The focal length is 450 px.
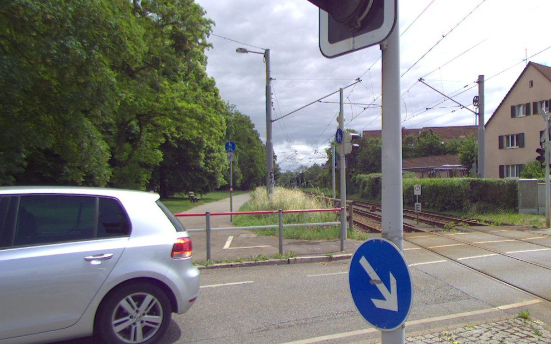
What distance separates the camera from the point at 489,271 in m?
7.55

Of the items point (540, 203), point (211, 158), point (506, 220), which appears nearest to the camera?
point (506, 220)

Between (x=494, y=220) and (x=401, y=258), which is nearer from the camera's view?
(x=401, y=258)

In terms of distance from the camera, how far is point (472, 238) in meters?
11.6

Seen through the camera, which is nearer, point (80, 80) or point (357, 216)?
point (80, 80)

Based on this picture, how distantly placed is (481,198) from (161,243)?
69.6 ft

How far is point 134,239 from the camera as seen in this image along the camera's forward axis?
426 centimetres

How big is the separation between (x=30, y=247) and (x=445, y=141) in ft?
229

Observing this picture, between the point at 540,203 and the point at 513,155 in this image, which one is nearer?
the point at 540,203

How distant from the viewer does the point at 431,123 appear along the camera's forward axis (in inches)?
3000

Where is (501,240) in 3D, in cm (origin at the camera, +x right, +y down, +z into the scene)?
(596, 173, 1122)

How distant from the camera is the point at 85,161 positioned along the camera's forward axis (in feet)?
49.6

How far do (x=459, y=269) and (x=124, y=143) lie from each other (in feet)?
80.5

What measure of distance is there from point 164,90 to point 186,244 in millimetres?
21448

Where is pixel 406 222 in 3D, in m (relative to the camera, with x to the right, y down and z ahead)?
(5.09, 1.86, 16.79)

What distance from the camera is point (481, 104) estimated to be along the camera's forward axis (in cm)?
2352

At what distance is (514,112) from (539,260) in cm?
3866

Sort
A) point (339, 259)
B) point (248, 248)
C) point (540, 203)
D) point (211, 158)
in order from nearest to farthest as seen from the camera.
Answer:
point (339, 259), point (248, 248), point (540, 203), point (211, 158)

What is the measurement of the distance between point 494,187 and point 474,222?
3693 millimetres

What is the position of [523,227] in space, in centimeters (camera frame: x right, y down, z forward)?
(853, 182, 1454)

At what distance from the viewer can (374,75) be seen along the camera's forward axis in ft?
9.44

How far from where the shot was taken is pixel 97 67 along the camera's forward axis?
11.3 metres

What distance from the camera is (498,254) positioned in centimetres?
910
